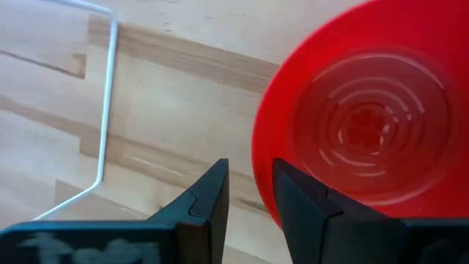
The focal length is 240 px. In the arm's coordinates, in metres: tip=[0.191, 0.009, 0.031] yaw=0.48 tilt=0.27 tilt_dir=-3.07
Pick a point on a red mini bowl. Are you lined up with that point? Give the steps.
Red mini bowl: pixel (362, 119)
Going straight down, the gripper lands at: (260, 162)
Offset right in the picture ≈ 0.051 m
Offset up in the picture ≈ 0.018 m
Picture right, in the arm's axes = (cos(yaw), sin(yaw)) = (cos(0.48), sin(0.48)) = (0.887, 0.462)
Picture up, in the arm's axes = (-sin(yaw), cos(yaw)) = (-0.462, 0.887)
Move = offset right · picture right + offset up · picture up = 0.051 · (0.887, 0.462) + 0.018 · (-0.462, 0.887) = (0.037, 0.040) m
Target = tip + move = (0.191, 0.009) + (0.037, 0.040) = (0.228, 0.049) m
Length of the move = √(0.037² + 0.040²) = 0.054 m
Lined up (within 0.02 m)? 0.054 ≥ 0.02, so no
